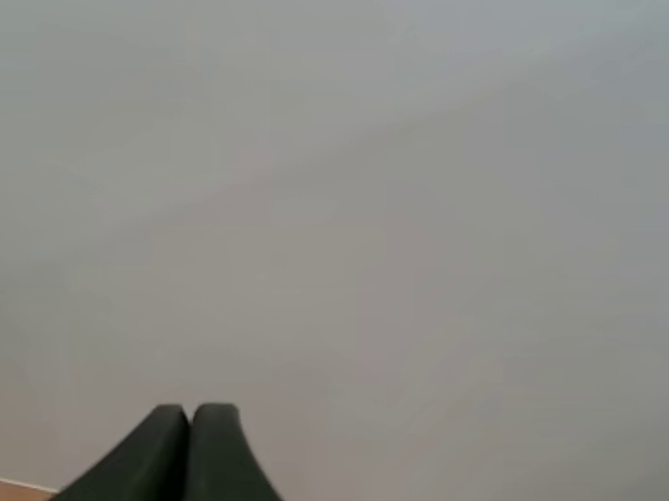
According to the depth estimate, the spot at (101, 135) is 32.8 centimeters from the camera.
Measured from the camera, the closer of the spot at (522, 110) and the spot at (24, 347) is the spot at (522, 110).
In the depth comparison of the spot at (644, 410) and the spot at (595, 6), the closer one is the spot at (595, 6).
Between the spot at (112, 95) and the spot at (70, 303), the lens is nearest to the spot at (112, 95).
